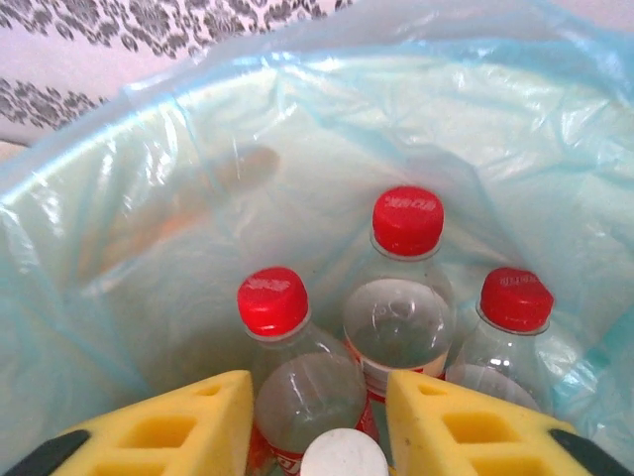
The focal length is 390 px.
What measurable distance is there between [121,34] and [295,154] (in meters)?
0.267

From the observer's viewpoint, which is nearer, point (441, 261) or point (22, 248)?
point (22, 248)

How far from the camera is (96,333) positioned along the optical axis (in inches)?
5.06

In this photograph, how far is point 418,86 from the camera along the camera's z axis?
124mm

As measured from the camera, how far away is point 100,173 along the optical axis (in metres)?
0.109

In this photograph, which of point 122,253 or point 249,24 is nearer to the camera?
point 122,253

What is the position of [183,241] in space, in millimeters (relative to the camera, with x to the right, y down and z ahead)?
(-50, 0, 146)

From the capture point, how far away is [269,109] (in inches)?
4.93

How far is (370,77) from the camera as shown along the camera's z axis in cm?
12.3

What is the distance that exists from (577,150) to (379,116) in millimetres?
64

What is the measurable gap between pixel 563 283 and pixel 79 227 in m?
0.174

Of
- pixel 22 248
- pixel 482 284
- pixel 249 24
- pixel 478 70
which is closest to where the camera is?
pixel 22 248

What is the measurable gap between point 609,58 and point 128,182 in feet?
0.475

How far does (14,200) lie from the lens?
0.097 m

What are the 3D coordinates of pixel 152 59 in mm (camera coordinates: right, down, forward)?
(-140, -156, 328)

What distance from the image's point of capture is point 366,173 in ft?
0.502

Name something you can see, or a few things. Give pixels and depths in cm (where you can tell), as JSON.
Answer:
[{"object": "clear bottles", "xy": [396, 327]}, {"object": "light turquoise bag", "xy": [149, 248], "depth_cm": 13.4}]

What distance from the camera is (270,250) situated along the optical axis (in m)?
0.180
